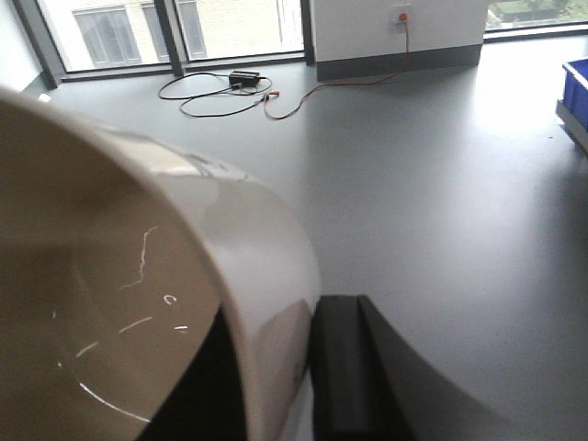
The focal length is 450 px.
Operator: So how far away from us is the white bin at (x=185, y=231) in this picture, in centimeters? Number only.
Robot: 8.5
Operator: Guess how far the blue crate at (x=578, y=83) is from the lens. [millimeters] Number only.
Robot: 1511
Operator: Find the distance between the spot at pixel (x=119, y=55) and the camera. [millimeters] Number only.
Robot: 2896
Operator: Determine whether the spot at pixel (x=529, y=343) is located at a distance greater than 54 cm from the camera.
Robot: Yes
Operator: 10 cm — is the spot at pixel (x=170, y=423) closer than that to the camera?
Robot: Yes
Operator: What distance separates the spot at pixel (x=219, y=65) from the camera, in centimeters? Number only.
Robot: 286.6
